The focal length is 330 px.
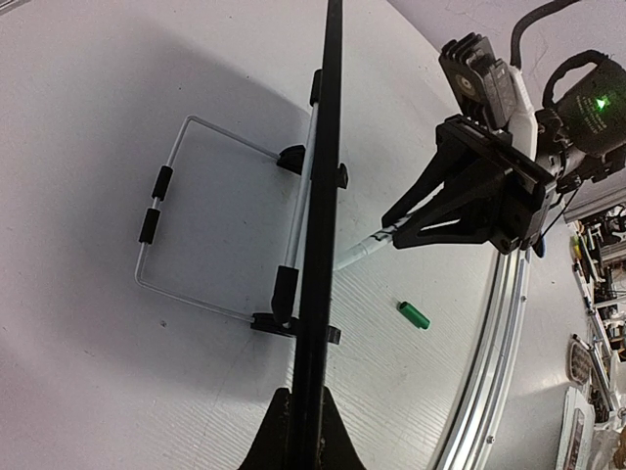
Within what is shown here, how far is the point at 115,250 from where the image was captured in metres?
0.22

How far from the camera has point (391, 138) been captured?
1.404 feet

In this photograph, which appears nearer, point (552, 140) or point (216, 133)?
point (552, 140)

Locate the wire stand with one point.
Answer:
[148,226]

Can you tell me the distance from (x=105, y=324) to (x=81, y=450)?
0.319ft

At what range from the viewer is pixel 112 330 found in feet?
0.67

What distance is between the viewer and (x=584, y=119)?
0.17m

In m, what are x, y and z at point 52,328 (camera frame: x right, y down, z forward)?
(-0.177, 0.070, 0.180)

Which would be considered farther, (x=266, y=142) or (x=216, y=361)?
(x=266, y=142)

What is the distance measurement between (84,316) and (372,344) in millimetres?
255

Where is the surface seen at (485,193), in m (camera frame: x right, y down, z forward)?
(0.113, -0.022, 0.186)

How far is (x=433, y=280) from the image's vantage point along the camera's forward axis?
1.254 feet

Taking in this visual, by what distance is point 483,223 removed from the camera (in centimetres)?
21.1

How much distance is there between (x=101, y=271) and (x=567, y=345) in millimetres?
841

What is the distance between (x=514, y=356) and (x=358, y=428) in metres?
0.30

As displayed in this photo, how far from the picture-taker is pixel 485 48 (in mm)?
143

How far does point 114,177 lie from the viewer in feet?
0.77

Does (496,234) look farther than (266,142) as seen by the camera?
No
